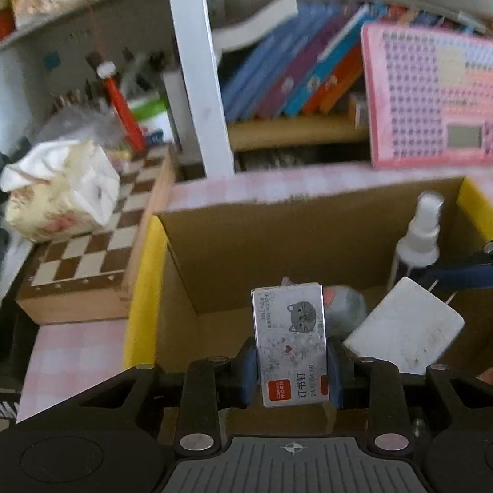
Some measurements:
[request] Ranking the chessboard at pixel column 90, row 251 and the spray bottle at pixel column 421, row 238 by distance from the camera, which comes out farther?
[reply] chessboard
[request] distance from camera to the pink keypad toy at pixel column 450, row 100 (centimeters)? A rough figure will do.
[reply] 41
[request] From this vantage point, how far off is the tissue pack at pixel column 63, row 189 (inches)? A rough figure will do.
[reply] 10
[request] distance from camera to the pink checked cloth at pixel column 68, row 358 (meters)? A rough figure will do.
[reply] 0.26
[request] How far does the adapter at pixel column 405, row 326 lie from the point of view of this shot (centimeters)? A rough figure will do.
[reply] 16
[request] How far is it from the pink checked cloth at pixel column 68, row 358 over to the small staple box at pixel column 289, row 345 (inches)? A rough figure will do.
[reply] 10
